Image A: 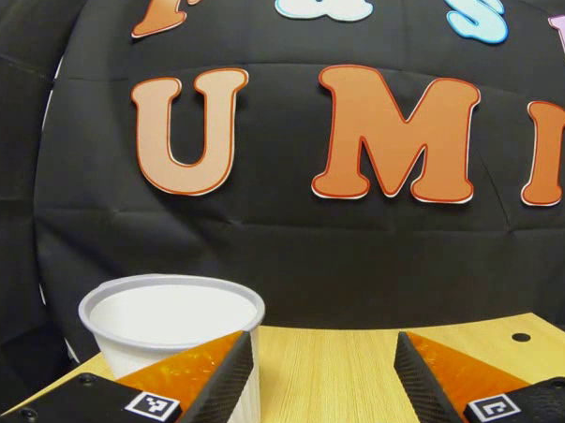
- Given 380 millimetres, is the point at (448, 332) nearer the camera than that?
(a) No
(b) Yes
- (a)
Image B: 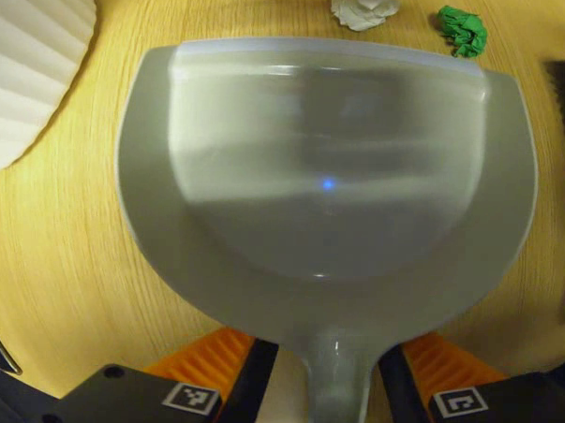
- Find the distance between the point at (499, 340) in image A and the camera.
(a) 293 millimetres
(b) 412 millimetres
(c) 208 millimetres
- (b)
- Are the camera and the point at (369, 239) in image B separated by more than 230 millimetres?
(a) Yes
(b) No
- (b)
